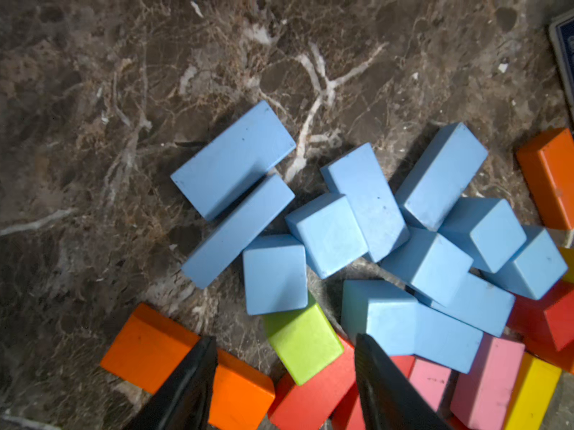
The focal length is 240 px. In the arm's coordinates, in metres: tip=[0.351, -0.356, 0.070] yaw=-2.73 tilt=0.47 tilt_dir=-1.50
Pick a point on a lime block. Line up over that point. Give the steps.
Lime block: at (303, 342)
Spot straight below the gripper: (274, 318)
Gap right in the picture ≈ 0.015 m
Gap up in the picture ≈ -0.013 m
Picture right, in the arm's axes = (cos(yaw), sin(yaw)) = (cos(-2.73), sin(-2.73)) = (-0.916, -0.400)
Picture up, in the arm's axes = (-sin(yaw), cos(yaw)) = (0.400, -0.916)
Move = gap right · picture right + gap up · picture up = 0.015 · (-0.916, -0.400) + (-0.013) · (0.400, -0.916) = (-0.019, 0.006) m
Target = tip + move = (0.351, -0.356) + (-0.019, 0.006) = (0.332, -0.350) m
Distance to move = √((-0.019)² + 0.006²) = 0.01992 m
Lined up to begin with (within 0.02 m)? 0.01992 < 0.02, so yes
